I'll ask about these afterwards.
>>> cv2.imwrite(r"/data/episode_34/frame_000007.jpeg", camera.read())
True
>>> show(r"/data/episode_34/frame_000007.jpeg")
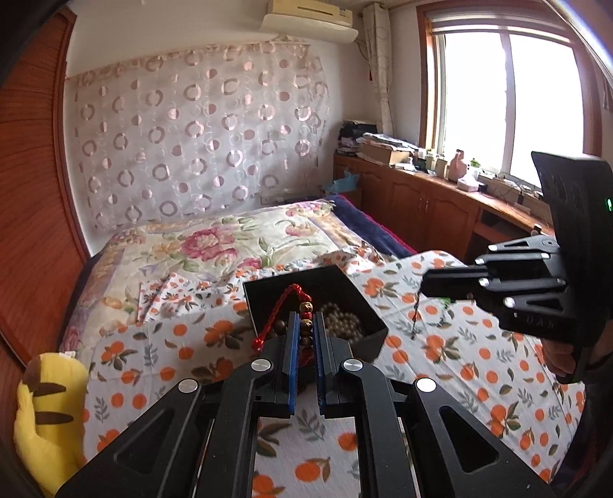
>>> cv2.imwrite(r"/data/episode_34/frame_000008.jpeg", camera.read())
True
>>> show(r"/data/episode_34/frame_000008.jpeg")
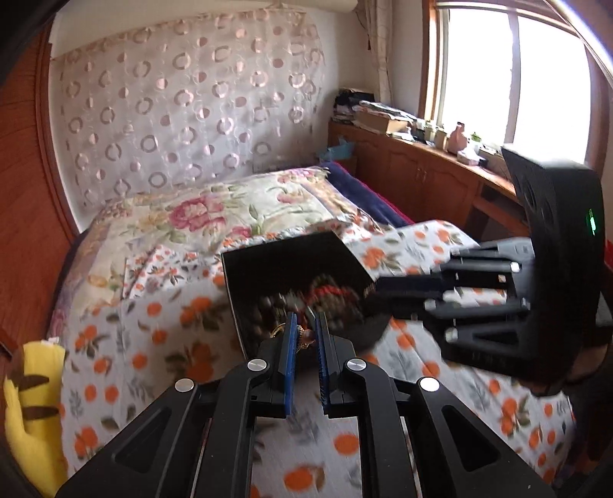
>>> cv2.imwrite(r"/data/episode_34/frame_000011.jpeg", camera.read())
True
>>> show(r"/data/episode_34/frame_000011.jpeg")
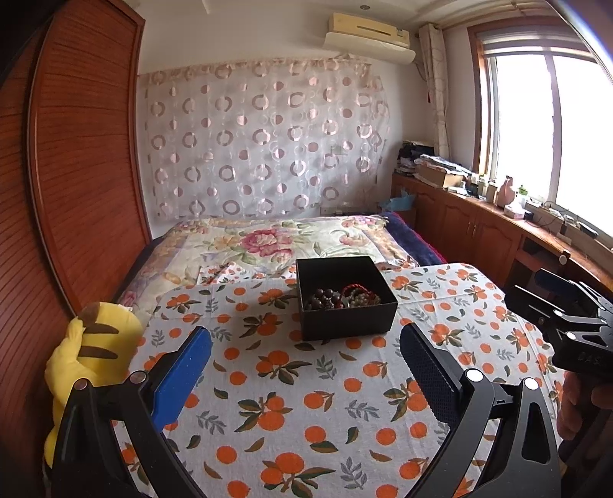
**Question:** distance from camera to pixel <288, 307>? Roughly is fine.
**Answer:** ~0.4 meters.

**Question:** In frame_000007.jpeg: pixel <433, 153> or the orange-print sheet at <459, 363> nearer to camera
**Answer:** The orange-print sheet at <459, 363>.

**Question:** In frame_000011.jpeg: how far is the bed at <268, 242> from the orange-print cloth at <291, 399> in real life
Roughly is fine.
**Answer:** ~1.0 meters.

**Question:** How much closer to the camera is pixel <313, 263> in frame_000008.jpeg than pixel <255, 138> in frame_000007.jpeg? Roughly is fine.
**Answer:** 1.5 meters.

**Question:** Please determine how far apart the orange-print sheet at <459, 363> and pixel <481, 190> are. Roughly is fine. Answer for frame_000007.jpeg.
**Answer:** ~1.5 meters.

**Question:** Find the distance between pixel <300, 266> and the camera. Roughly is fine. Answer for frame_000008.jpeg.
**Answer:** ~0.3 meters.

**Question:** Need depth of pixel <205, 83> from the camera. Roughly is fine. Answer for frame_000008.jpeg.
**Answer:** ~1.3 meters.

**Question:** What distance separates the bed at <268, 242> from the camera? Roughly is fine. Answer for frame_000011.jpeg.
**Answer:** ~1.2 meters.

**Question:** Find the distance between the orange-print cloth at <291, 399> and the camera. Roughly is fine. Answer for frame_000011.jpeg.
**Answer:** ~0.2 meters.

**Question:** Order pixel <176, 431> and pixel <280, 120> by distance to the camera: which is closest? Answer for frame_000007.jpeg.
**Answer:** Pixel <176, 431>.

